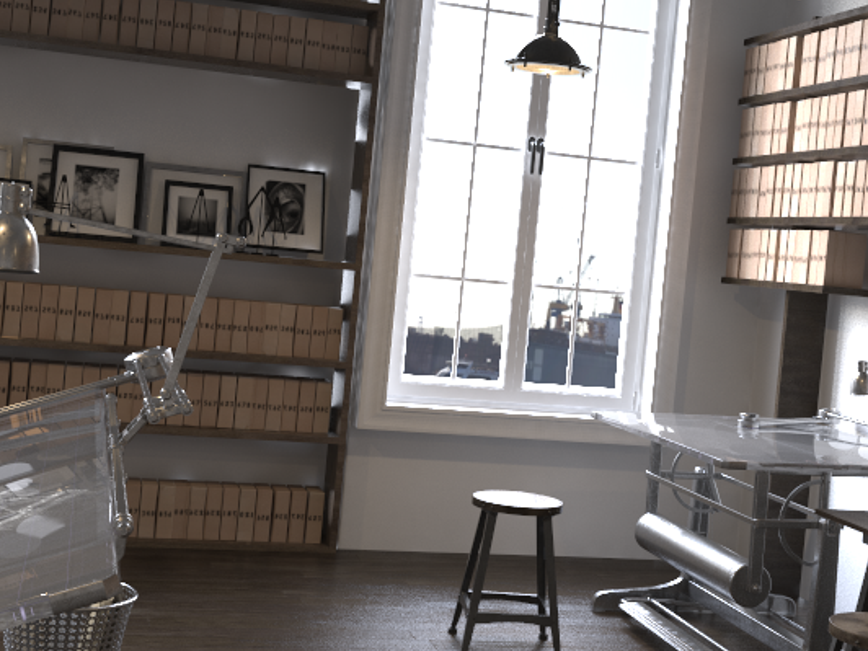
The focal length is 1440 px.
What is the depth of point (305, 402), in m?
6.298
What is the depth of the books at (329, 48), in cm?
628.6
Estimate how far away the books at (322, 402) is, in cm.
634.6
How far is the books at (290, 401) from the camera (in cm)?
631.1
